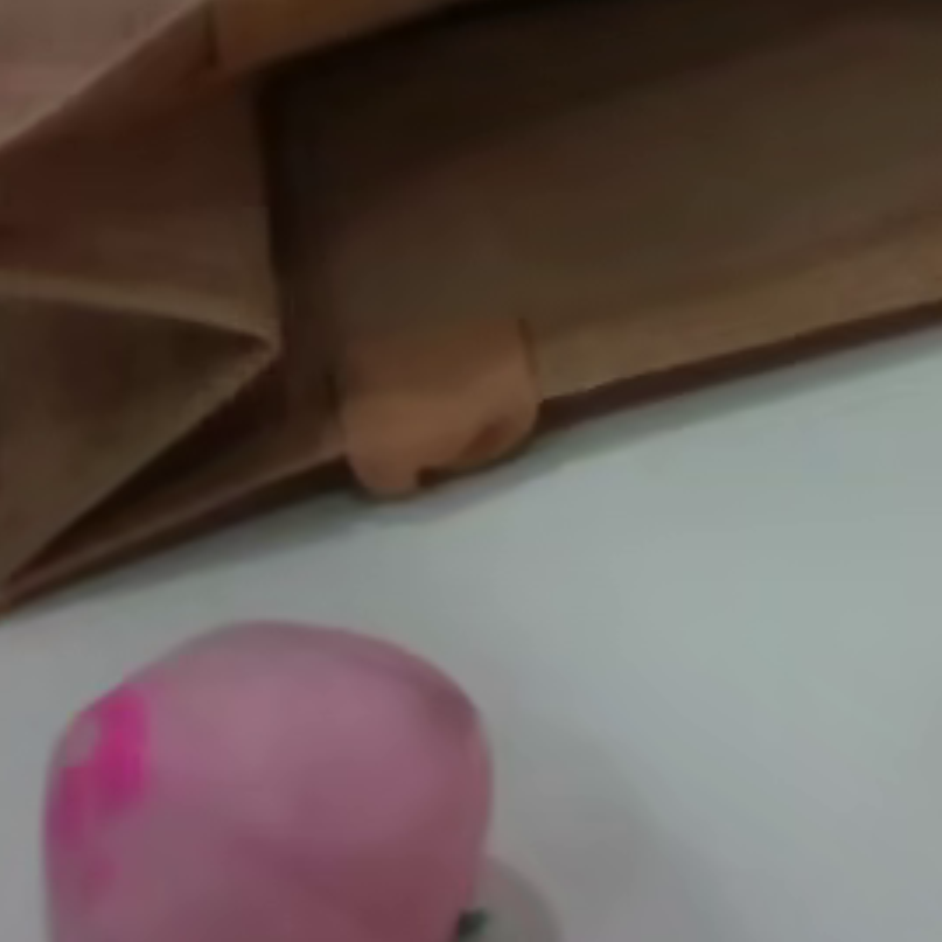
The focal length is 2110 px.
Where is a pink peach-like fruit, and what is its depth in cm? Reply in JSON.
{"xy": [271, 849], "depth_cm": 24.5}
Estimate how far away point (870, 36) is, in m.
0.453
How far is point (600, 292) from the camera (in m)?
0.390
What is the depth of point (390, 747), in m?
0.254
